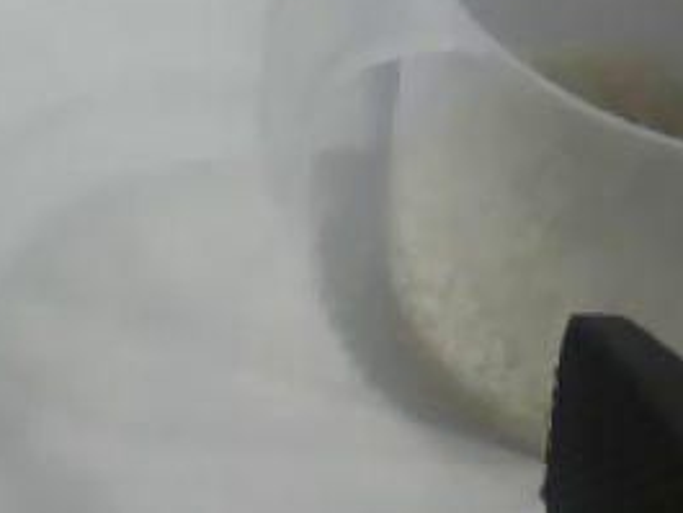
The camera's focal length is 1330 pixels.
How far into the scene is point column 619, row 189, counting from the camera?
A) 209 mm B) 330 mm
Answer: A
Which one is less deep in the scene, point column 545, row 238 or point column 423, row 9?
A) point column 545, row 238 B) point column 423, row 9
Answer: A
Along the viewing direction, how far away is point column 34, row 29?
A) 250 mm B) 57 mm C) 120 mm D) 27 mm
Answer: A
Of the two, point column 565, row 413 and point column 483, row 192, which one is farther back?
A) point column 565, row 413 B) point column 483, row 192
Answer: B
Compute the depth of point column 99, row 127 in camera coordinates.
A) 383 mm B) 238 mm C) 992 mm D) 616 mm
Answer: B
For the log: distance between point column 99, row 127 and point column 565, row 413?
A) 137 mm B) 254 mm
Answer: A
